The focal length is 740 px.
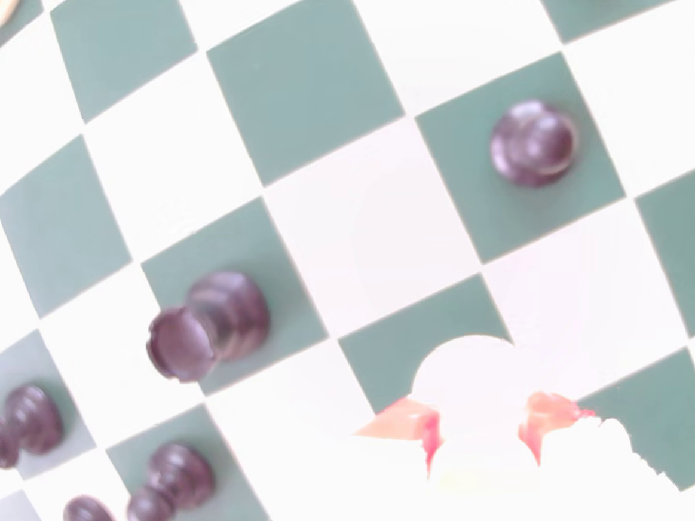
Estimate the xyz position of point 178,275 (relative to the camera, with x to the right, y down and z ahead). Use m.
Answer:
(-0.041, 0.004, 0.174)

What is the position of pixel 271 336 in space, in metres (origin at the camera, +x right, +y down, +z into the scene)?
(-0.018, 0.018, 0.172)

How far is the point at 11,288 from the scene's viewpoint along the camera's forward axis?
18.2 cm

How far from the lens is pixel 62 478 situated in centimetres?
18.7

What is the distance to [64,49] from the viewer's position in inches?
6.72

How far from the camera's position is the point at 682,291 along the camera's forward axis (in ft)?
0.517

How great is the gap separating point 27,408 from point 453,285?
118 mm

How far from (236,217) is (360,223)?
0.029m

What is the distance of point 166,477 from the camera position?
170 millimetres

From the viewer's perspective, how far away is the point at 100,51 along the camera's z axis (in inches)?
6.66

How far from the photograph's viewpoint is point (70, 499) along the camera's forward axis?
0.615ft

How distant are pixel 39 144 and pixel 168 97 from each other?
0.134 feet

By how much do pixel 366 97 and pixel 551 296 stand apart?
62 millimetres

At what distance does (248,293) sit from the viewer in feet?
0.540

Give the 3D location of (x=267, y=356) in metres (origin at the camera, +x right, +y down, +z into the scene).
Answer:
(-0.019, 0.023, 0.173)

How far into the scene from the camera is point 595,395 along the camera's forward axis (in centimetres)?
16.4

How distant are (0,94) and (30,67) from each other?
1.3cm

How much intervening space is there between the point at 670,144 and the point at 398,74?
64 mm
